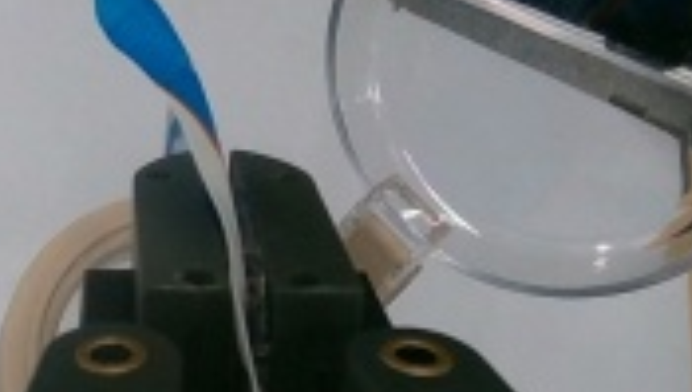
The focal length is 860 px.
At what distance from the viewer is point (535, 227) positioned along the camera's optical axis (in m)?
0.171

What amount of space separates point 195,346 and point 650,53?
108mm

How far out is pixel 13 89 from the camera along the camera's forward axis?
28.9 cm

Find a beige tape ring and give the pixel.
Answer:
[37, 310]

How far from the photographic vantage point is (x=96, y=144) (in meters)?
0.291

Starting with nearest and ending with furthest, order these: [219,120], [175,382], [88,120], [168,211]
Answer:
[175,382]
[168,211]
[88,120]
[219,120]

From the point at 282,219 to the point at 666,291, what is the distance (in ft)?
0.964

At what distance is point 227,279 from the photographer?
0.094 meters

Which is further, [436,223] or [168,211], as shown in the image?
[436,223]

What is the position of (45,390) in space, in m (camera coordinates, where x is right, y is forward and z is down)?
(-0.026, 0.070, 0.017)

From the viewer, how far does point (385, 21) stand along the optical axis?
16.8 cm

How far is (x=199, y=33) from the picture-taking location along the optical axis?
1.127 feet

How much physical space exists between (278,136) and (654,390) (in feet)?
0.536

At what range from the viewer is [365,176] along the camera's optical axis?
0.579 ft

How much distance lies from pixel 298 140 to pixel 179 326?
244 mm

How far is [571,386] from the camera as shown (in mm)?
319

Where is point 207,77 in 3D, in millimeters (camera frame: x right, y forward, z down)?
(-54, 331, -46)

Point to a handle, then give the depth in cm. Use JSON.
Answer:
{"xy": [393, 235], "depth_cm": 18.3}

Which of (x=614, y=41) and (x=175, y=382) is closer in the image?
(x=175, y=382)
